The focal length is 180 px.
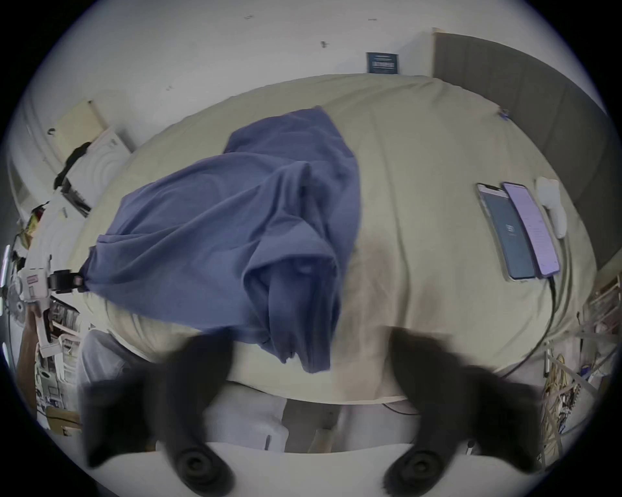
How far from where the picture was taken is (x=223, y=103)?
644mm

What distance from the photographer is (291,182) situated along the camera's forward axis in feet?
0.746

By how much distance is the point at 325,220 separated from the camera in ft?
0.723

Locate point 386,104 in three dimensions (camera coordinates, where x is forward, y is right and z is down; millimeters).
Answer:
(312, 172, -331)

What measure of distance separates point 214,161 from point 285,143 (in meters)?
0.142

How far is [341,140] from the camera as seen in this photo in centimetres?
26.0

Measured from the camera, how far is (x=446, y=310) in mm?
128

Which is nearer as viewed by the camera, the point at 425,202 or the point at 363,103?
the point at 425,202

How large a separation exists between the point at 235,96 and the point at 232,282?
99.4 centimetres

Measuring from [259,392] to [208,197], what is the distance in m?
0.305

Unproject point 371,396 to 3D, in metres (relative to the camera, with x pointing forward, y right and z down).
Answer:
(0.113, 0.049, 0.121)

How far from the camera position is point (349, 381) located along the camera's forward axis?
0.395ft

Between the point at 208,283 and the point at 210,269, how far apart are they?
0.76 inches

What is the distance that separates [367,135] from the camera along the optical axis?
257mm

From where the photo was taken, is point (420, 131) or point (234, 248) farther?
point (420, 131)

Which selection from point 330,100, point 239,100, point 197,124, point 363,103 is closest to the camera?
point 363,103

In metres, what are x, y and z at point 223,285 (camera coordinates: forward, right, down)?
(0.205, -0.106, 0.045)

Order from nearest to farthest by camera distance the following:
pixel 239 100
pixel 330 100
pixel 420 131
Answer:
1. pixel 420 131
2. pixel 330 100
3. pixel 239 100

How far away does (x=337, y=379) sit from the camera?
0.122m

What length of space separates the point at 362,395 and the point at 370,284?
96 millimetres

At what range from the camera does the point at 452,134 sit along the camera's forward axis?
0.235 metres

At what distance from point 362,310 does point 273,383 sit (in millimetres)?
99

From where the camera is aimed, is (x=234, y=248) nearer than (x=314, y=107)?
Yes
